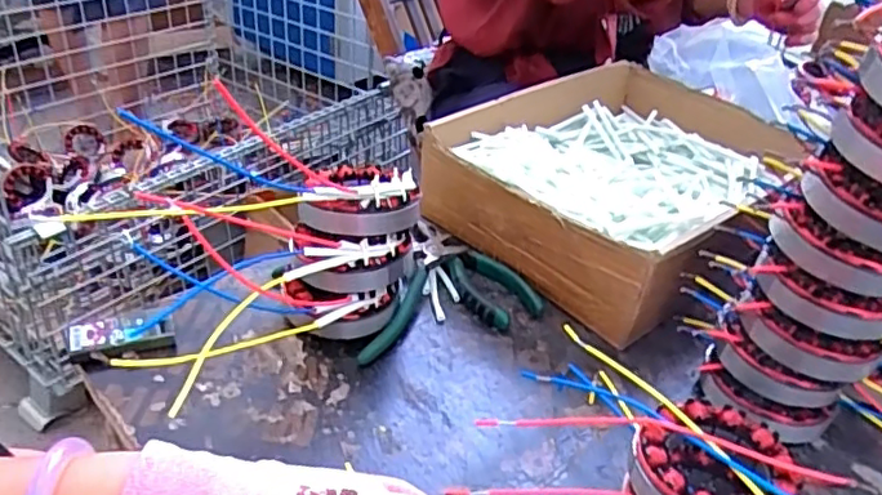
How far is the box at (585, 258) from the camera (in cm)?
68.6
